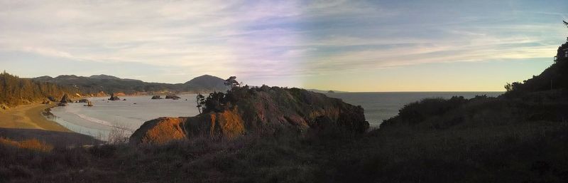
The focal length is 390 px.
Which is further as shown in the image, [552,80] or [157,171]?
[552,80]

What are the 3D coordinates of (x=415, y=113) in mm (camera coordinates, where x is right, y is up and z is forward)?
(8733, -1459, 25953)

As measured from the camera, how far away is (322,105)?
2506 cm

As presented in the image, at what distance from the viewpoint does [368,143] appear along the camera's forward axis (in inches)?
618

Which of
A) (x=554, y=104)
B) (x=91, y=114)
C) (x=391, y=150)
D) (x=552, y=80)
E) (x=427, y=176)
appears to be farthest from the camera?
(x=91, y=114)

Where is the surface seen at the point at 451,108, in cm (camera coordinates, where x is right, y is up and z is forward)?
(1147, -117, 2684)

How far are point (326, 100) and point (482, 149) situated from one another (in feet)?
54.3

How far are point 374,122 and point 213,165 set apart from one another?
39.5 m

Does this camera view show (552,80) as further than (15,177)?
Yes

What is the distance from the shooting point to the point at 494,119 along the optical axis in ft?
65.7

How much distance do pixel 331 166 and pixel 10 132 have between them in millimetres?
31935

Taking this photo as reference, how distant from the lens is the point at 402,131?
63.1ft

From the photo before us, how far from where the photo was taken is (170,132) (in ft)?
57.6

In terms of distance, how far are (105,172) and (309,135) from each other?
9.15m

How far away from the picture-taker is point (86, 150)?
11.7m

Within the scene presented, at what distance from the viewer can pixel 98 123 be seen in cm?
4712

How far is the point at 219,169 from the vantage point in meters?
10.2

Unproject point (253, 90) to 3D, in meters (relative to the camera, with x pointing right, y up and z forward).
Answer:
(-1.87, 0.09, 24.28)

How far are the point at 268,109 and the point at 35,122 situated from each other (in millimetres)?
35567

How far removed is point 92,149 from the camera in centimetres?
1177

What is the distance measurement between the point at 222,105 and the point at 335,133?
729cm

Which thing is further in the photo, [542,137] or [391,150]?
[391,150]

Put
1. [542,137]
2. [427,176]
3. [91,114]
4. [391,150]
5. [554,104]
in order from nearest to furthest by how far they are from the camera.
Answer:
[427,176], [542,137], [391,150], [554,104], [91,114]
